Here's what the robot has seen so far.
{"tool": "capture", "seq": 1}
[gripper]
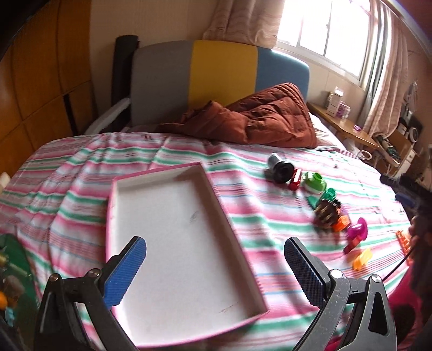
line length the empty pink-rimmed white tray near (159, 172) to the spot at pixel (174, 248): 15.7 cm.
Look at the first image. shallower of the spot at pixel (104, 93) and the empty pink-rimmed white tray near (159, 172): The empty pink-rimmed white tray near (159, 172).
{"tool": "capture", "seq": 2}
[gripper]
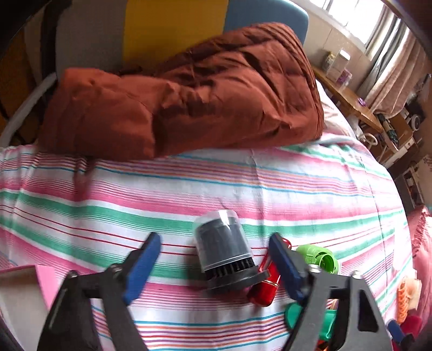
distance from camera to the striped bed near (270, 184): 20.0 cm.
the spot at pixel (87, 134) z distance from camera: 12.7 cm.
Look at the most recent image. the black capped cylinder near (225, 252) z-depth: 11.3 cm.
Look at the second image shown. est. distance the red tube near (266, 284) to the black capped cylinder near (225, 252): 5.7 cm.
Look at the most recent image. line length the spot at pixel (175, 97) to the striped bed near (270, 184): 15.4 cm.
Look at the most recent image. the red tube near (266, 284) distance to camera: 12.6 cm.
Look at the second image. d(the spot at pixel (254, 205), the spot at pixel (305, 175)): 10.8 cm.
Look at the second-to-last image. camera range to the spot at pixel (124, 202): 28.7 cm.
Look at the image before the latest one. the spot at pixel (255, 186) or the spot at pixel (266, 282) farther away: The spot at pixel (255, 186).
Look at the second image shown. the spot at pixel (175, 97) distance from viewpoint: 16.1 cm.
